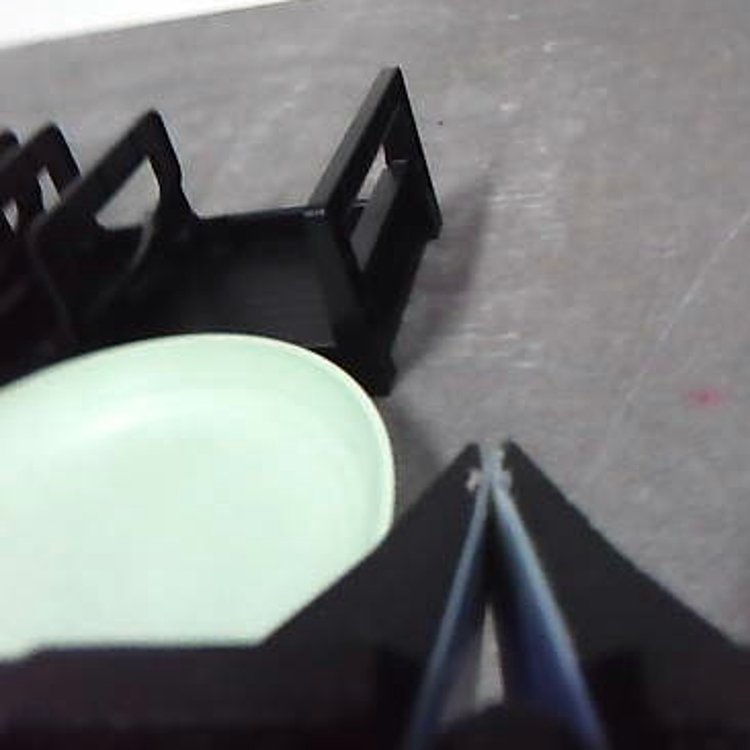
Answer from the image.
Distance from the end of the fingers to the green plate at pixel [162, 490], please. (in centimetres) Around 21.9 centimetres to the green plate.
